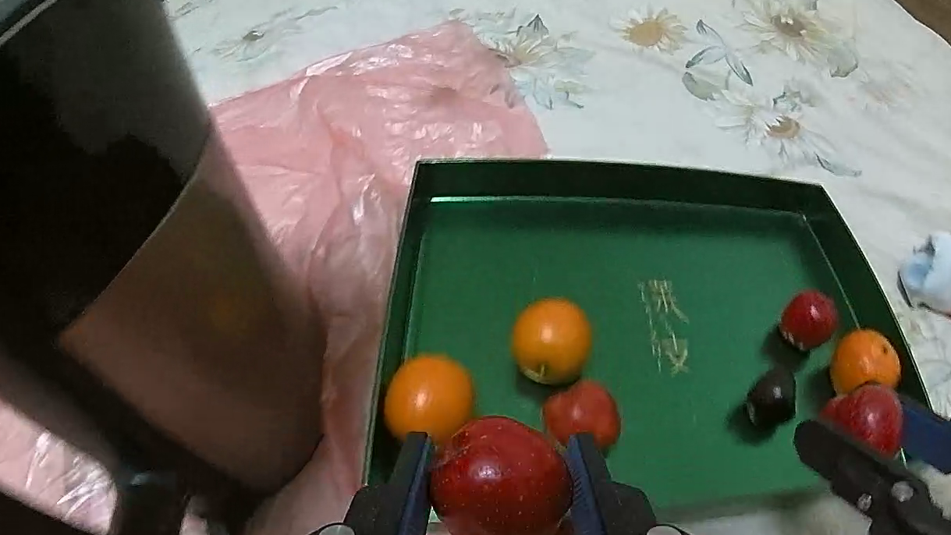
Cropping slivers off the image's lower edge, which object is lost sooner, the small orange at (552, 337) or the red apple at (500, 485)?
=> The red apple
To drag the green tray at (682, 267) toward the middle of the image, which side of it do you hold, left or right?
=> Left
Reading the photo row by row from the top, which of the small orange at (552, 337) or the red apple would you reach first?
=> The small orange
